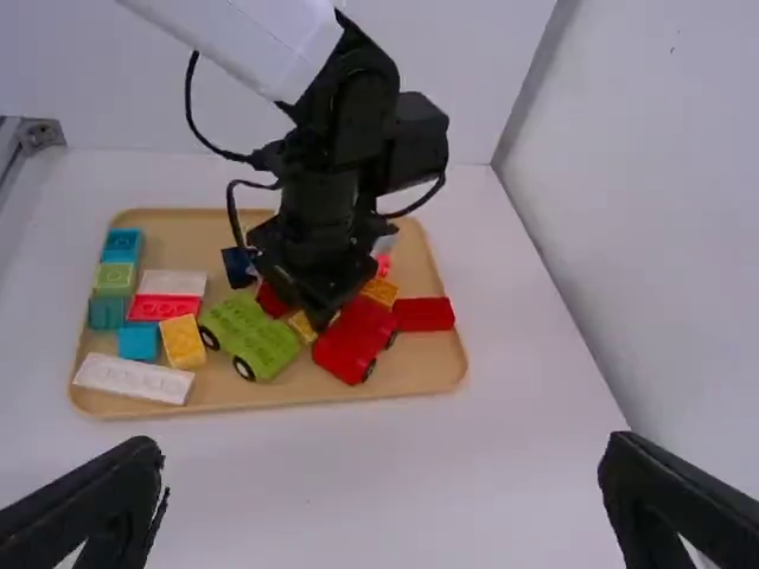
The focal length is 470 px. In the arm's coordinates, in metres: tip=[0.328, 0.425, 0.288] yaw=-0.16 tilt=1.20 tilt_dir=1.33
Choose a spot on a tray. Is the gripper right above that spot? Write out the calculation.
Tray: pixel (414, 376)
Where the gripper would land: below the image
Offset right in the image ≈ 0.094 m
Offset up in the image ≈ 0.223 m
Image right, in the arm's axes = (cos(yaw), sin(yaw)) = (cos(-0.16), sin(-0.16)) = (0.987, -0.159)
Image up, in the arm's axes = (-sin(yaw), cos(yaw)) = (0.159, 0.987)
Move = offset right * image right + offset up * image up = 0.094 * (0.987, -0.159) + 0.223 * (0.159, 0.987) = (0.128, 0.205) m
Goal = tip + move = (0.328, 0.425) + (0.128, 0.205) = (0.456, 0.630) m
Distance to move = sqrt(0.128^2 + 0.205^2) = 0.242 m
Lined up (within 0.02 m)? 0.242 >= 0.02, so no
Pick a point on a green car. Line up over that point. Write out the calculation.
Green car: pixel (254, 338)
Where the gripper would land: below the image
Offset right in the image ≈ -0.071 m
Offset up in the image ≈ 0.232 m
Image right, in the arm's axes = (cos(yaw), sin(yaw)) = (cos(-0.16), sin(-0.16)) = (0.987, -0.159)
Image up, in the arm's axes = (-sin(yaw), cos(yaw)) = (0.159, 0.987)
Move = offset right * image right + offset up * image up = -0.071 * (0.987, -0.159) + 0.232 * (0.159, 0.987) = (-0.033, 0.240) m
Goal = tip + move = (0.328, 0.425) + (-0.033, 0.240) = (0.295, 0.665) m
Distance to move = sqrt((-0.033)^2 + 0.240^2) = 0.242 m
Lined up before the move (within 0.02 m)? 0.242 >= 0.02, so no
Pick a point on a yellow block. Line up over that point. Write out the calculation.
Yellow block: pixel (184, 341)
Where the gripper would land: below the image
Offset right in the image ≈ -0.134 m
Offset up in the image ≈ 0.221 m
Image right, in the arm's axes = (cos(yaw), sin(yaw)) = (cos(-0.16), sin(-0.16)) = (0.987, -0.159)
Image up, in the arm's axes = (-sin(yaw), cos(yaw)) = (0.159, 0.987)
Move = offset right * image right + offset up * image up = -0.134 * (0.987, -0.159) + 0.221 * (0.159, 0.987) = (-0.097, 0.239) m
Goal = tip + move = (0.328, 0.425) + (-0.097, 0.239) = (0.231, 0.664) m
Distance to move = sqrt((-0.097)^2 + 0.239^2) = 0.258 m
Lined up before the move (within 0.02 m)? 0.258 >= 0.02, so no
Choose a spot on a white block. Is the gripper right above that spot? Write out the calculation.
White block: pixel (132, 379)
Where the gripper would land: below the image
Offset right in the image ≈ -0.170 m
Offset up in the image ≈ 0.181 m
Image right, in the arm's axes = (cos(yaw), sin(yaw)) = (cos(-0.16), sin(-0.16)) = (0.987, -0.159)
Image up, in the arm's axes = (-sin(yaw), cos(yaw)) = (0.159, 0.987)
Move = offset right * image right + offset up * image up = -0.170 * (0.987, -0.159) + 0.181 * (0.159, 0.987) = (-0.139, 0.206) m
Goal = tip + move = (0.328, 0.425) + (-0.139, 0.206) = (0.189, 0.631) m
Distance to move = sqrt((-0.139)^2 + 0.206^2) = 0.249 m
Lined up (within 0.02 m)? 0.249 >= 0.02, so no
